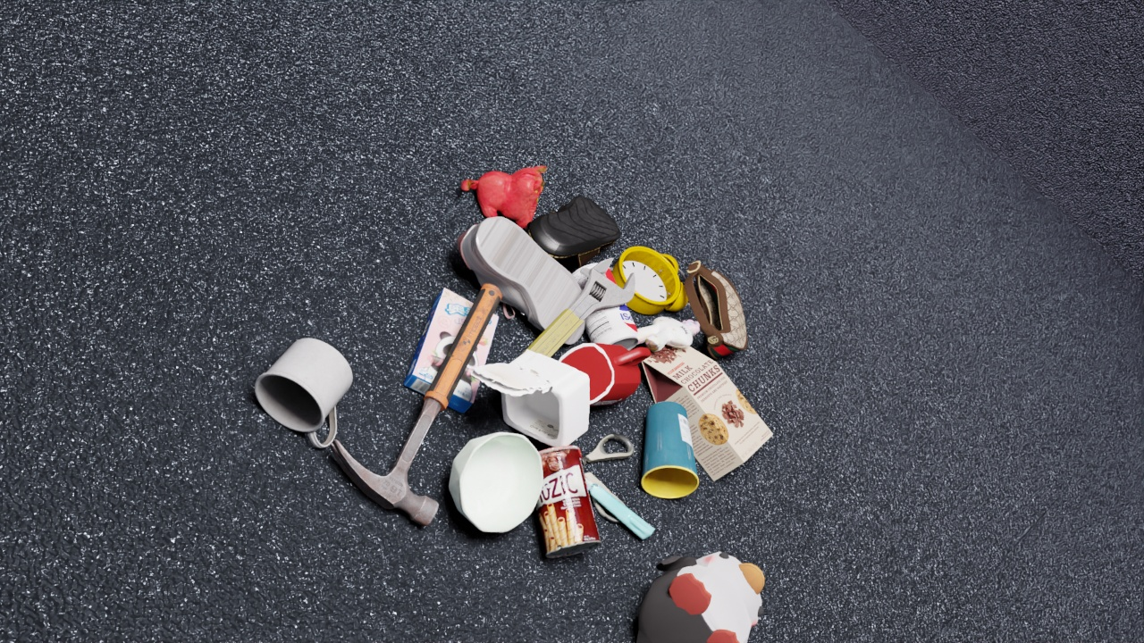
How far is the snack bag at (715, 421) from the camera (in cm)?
123.7
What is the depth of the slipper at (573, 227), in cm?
128.2
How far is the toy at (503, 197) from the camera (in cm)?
125.1
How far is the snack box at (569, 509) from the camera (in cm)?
100.4
